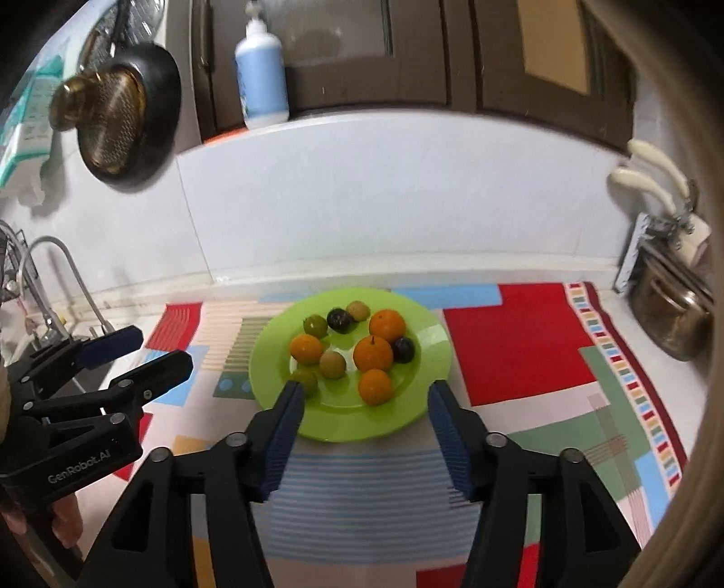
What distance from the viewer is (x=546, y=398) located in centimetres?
23.7

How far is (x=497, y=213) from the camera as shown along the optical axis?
1.069 ft

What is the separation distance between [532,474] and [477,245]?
0.343 meters

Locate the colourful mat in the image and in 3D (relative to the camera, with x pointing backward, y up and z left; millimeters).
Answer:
(521, 344), at (-299, -41, -187)

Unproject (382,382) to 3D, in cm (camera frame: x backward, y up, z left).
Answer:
(-24.2, -6.4, -1.4)

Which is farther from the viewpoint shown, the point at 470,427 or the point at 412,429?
the point at 412,429

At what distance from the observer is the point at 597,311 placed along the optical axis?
0.326m

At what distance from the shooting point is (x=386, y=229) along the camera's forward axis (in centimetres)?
34.5

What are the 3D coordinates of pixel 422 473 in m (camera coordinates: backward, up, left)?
(-0.198, -0.134, -0.046)

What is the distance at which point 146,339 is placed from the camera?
1.111 ft

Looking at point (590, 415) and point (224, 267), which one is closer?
point (590, 415)

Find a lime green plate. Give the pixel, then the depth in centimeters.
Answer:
(435,358), 27.7 centimeters

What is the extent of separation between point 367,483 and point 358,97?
43.2cm

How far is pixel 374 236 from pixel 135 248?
39.7 centimetres

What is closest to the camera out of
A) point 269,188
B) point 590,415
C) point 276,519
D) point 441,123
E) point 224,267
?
point 276,519

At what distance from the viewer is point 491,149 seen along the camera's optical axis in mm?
273

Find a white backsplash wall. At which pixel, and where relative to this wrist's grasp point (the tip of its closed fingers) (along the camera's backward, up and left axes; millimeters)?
[362, 204], offset (-194, 166, 6)

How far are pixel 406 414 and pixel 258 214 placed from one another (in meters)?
0.294

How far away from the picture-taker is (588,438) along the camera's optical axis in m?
0.189

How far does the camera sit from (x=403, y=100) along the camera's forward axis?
29.1cm
